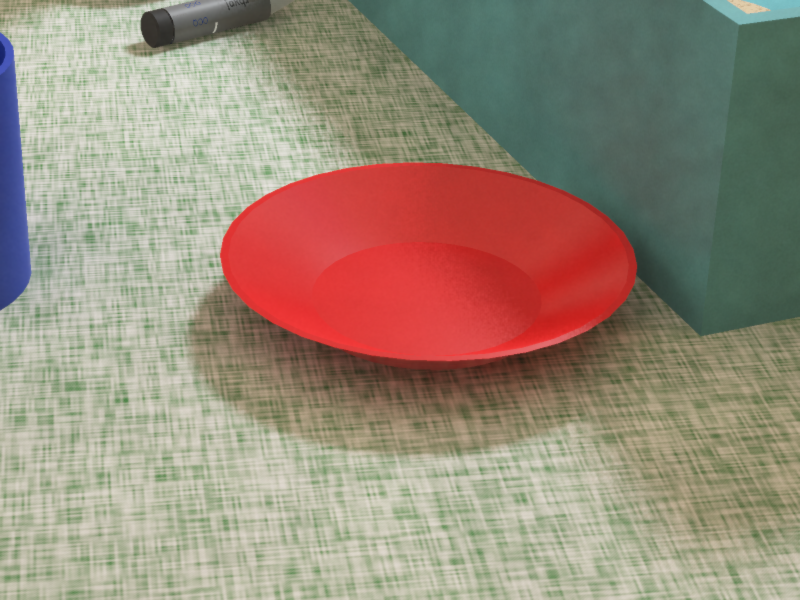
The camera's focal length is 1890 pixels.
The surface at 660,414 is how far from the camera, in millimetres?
638 mm.

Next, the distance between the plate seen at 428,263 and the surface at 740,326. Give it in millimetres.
119 mm.

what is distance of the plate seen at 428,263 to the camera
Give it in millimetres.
717 mm.

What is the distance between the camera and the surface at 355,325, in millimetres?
676 mm.

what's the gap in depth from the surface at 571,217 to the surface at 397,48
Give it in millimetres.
193 mm.

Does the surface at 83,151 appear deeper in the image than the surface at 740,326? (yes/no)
Yes.

